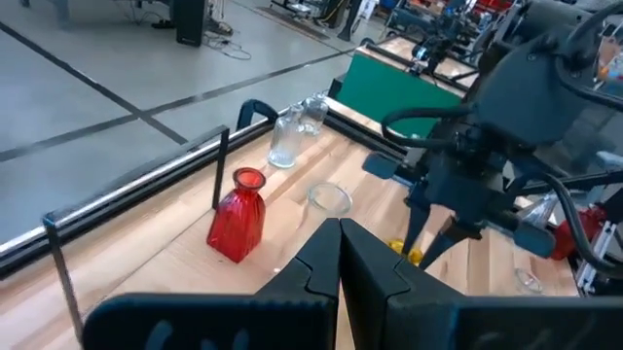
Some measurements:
range to the red vase at (238, 214) (m) ... 0.36
